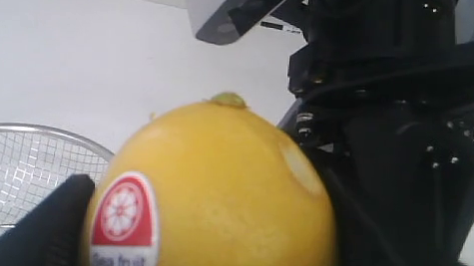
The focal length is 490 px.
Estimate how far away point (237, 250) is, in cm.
8.2
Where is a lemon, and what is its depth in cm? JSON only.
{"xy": [224, 209], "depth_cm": 8.4}
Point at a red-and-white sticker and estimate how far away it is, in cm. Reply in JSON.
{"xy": [125, 243], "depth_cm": 8.4}
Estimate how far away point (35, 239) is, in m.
0.09
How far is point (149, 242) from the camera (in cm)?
8.2
